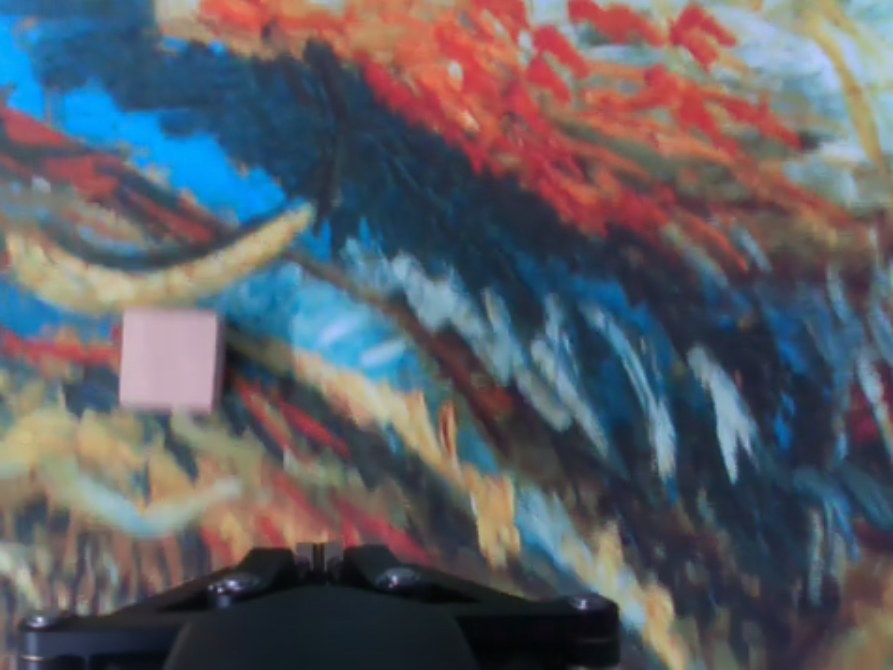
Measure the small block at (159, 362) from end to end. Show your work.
True size ≈ 3.2 cm
Endpoints: (121, 362), (222, 362)
Size in the image = 222 - 121 = 101 px
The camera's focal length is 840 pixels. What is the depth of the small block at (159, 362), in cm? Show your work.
Distance = focal length · true size / size in the image = 840 · 3.2 / 101 = 26.6 cm
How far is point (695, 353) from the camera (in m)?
0.297
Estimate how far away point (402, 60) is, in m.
0.290
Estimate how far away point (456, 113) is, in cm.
29.1
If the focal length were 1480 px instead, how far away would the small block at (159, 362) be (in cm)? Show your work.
Distance = focal length · true size / size in the image = 1480 · 3.2 / 101 = 46.9 cm
